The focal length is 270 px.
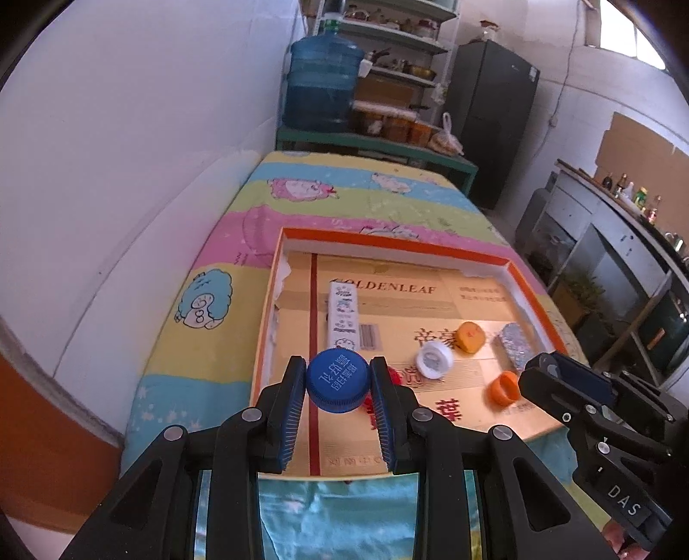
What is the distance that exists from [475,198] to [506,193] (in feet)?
1.185

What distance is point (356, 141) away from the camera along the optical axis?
0.857 m

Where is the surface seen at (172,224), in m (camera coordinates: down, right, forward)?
(-0.067, -0.158, 0.209)

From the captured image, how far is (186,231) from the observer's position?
24.3 centimetres

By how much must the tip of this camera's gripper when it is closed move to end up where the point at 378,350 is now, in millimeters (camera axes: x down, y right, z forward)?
(10, 32, 82)

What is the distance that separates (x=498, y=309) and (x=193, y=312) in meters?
0.326

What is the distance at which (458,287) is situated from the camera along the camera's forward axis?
0.295 meters

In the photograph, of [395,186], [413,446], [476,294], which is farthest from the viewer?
[395,186]

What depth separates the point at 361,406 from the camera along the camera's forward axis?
17.8 cm

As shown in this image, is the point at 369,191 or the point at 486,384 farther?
the point at 369,191

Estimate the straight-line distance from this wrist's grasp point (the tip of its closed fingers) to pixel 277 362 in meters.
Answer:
0.078

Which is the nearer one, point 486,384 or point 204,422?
point 204,422

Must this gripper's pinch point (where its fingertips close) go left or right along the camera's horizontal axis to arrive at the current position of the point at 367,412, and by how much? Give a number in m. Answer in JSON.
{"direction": "right", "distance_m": 0.020}

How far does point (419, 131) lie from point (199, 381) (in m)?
1.126

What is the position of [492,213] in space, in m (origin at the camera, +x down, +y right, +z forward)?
(-0.747, 1.401, 2.057)

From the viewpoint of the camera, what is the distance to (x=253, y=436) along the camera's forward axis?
0.073m

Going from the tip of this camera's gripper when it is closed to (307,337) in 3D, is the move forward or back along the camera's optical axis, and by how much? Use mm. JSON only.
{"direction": "forward", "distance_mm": 81}

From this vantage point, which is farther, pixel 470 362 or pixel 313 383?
pixel 470 362

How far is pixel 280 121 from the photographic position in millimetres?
818

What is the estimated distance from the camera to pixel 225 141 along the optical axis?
0.314 meters

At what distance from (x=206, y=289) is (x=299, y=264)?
0.327 feet

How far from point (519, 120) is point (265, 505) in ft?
8.268

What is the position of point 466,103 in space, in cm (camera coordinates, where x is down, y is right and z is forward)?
(-142.8, 94.2, 142.6)

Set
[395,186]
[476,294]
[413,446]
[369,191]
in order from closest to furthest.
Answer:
[413,446]
[476,294]
[369,191]
[395,186]

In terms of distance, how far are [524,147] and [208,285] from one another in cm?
258.2

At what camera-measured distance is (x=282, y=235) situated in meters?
0.260

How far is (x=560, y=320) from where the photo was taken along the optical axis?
11.62 inches
